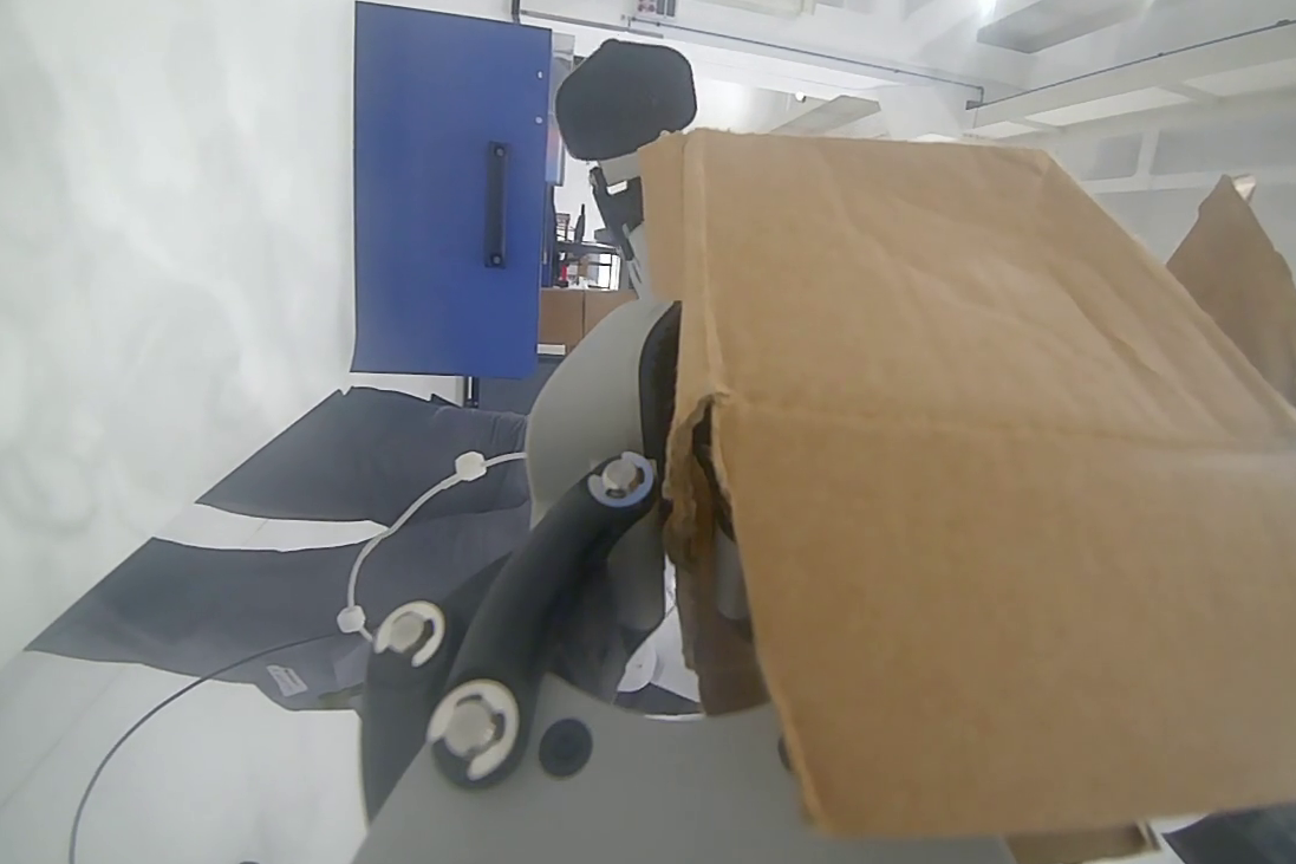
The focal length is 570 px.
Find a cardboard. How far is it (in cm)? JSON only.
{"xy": [1047, 589], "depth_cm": 6.5}
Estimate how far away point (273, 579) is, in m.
0.68
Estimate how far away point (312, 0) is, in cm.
42.3
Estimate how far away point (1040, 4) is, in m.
4.80
